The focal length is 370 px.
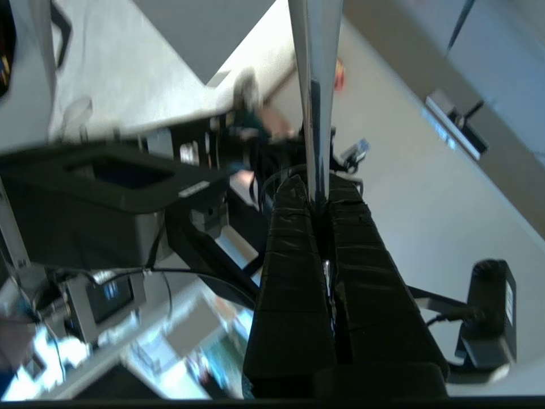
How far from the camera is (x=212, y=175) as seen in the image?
413 mm

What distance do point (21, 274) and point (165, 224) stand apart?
0.824ft

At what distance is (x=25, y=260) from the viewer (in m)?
0.459

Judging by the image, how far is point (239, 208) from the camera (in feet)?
1.348

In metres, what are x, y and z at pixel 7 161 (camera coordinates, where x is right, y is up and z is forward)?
(-0.325, 0.052, 0.456)

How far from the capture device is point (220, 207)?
394 millimetres

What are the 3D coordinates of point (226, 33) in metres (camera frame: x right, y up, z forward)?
(-0.032, 0.119, 0.258)

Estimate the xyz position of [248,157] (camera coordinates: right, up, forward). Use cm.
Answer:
(-4.5, 8.7, 68.3)

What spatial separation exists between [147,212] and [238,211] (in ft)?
0.343

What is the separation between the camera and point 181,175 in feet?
1.361

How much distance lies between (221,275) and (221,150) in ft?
1.351

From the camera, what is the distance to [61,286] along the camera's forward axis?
19.57 inches

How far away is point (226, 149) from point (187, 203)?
0.352 meters

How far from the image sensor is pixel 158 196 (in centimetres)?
36.6

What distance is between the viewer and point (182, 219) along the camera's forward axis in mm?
349

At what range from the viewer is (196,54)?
26.9 cm

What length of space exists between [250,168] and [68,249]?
34.7 cm
